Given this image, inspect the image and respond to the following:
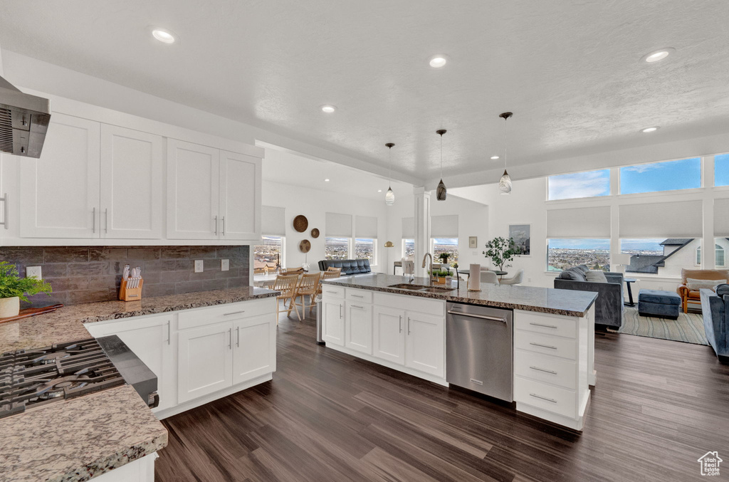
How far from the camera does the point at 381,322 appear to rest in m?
3.53

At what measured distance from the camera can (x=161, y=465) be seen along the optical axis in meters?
1.96

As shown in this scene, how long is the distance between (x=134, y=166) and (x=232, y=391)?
2068mm

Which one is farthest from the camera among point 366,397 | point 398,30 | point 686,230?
point 686,230

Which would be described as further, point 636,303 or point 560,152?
point 636,303

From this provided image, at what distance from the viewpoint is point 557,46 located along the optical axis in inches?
83.7

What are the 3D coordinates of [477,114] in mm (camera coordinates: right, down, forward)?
(1166, -1302, 3268)

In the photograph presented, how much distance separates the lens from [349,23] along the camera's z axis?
1918 millimetres

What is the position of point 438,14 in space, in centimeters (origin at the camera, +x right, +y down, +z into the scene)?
(43, -131, 183)

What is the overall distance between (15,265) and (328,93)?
2641 millimetres

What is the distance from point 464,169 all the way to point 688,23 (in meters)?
3.70

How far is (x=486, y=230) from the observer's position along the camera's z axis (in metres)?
9.68

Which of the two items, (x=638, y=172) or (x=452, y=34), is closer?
(x=452, y=34)

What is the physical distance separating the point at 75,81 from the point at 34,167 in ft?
2.88

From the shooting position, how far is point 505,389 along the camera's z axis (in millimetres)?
2678

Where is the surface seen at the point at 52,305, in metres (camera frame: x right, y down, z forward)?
(-2.30, 0.47, 2.33)

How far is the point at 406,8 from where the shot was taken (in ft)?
5.83

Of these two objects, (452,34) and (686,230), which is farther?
(686,230)

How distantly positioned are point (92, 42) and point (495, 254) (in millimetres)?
8995

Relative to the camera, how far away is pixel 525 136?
3.89m

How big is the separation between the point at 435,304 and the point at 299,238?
247 inches

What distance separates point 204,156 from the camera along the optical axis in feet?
9.43

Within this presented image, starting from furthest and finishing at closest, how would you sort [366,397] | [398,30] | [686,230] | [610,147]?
[686,230]
[610,147]
[366,397]
[398,30]
